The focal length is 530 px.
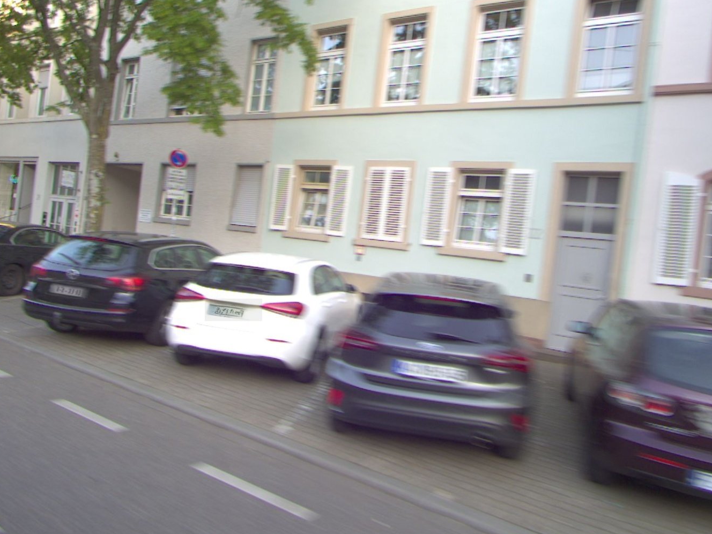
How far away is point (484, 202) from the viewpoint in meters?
10.8

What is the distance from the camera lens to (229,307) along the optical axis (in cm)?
599

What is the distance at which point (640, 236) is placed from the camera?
8962 millimetres

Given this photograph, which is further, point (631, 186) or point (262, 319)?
point (631, 186)

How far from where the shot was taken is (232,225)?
1452cm

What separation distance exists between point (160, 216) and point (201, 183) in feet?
7.00

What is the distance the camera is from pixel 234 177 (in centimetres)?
1459

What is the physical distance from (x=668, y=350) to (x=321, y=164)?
9844 mm

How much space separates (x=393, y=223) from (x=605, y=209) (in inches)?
170

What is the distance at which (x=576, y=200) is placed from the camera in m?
9.75

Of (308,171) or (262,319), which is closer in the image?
(262,319)

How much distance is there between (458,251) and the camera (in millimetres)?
10743

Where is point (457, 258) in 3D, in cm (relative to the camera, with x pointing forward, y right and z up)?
(1085, 211, 17)

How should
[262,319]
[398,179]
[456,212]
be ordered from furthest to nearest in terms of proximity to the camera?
[398,179] → [456,212] → [262,319]

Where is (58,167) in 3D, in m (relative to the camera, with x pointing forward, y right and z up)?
(20.05, -10.93, 3.55)

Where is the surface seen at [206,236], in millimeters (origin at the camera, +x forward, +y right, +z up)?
(15064, -4197, 829)

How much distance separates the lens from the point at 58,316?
6.72 meters

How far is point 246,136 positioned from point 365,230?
4.65m

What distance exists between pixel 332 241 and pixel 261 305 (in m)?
6.75

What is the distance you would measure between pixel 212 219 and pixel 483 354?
12130 mm

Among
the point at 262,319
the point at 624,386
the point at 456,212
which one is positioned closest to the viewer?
the point at 624,386

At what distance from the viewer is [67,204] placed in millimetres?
19552

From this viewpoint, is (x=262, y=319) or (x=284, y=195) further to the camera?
(x=284, y=195)
